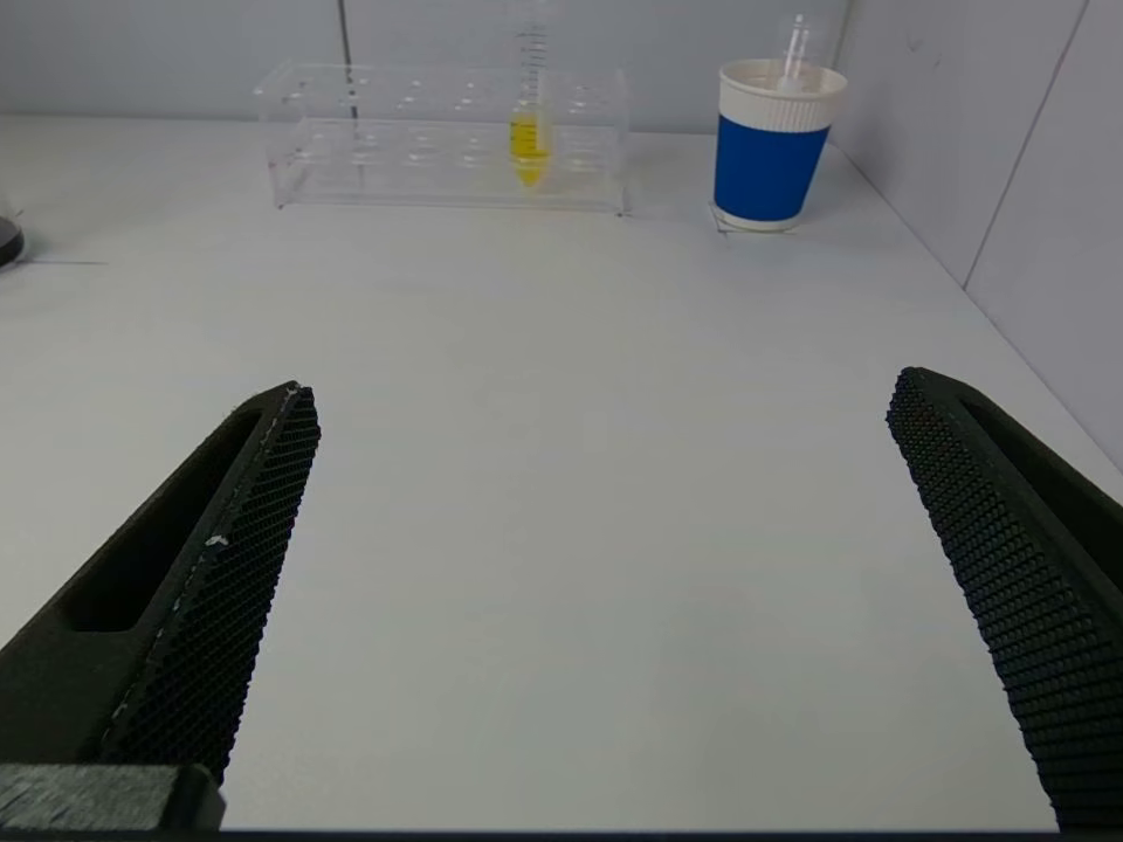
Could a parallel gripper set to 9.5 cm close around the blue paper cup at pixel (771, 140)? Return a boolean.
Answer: True
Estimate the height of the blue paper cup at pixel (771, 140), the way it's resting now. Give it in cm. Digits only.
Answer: 8.9
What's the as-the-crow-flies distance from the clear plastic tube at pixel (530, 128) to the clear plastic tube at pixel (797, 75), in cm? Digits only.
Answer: 17.4
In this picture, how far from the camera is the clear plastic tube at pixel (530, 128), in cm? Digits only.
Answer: 49.0
